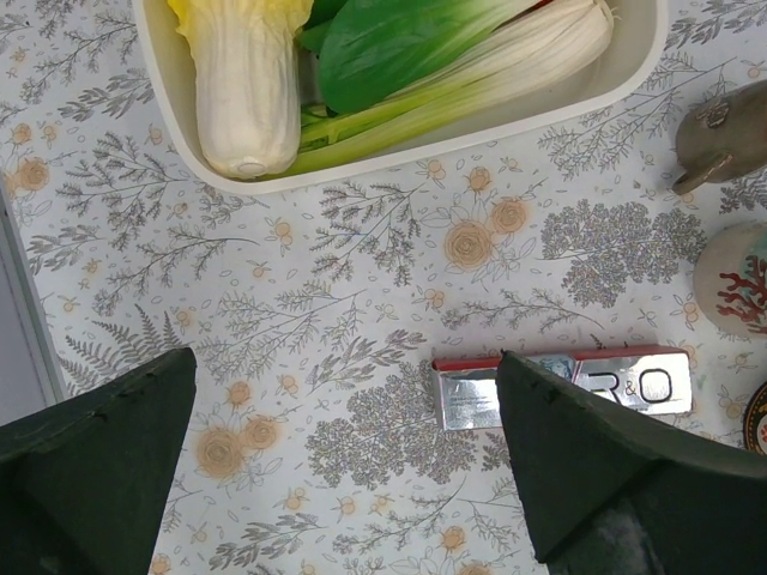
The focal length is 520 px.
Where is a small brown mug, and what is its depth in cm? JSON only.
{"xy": [758, 122], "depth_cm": 33.9}
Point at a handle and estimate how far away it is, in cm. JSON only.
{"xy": [690, 180], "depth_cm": 38.5}
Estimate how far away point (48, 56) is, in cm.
45.8
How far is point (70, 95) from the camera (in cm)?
45.7
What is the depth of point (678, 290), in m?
0.42
